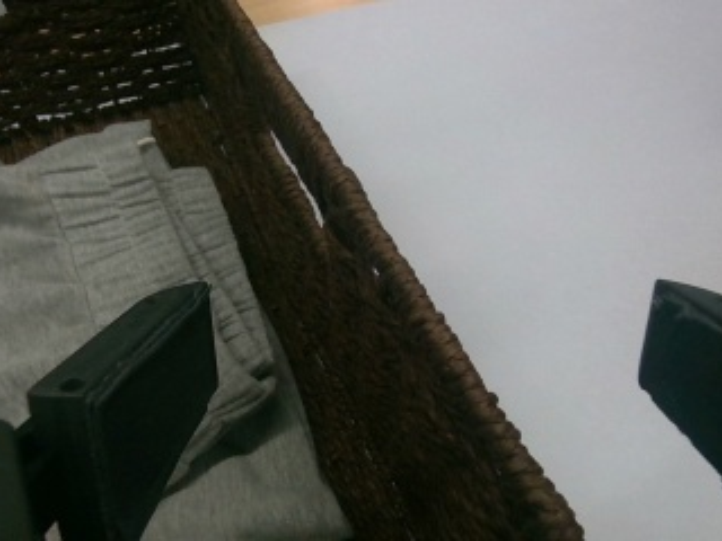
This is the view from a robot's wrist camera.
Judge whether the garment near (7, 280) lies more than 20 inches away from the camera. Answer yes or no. No
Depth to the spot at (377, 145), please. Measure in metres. The spot at (377, 145) sits about 0.321 metres away.
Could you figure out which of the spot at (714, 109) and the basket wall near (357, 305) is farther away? Probably the spot at (714, 109).
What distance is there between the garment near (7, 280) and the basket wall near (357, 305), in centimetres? Roughly 16.0 centimetres in a straight line.
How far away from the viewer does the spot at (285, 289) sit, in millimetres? It's 242 millimetres away.
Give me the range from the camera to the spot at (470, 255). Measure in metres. 0.270 metres from the camera.
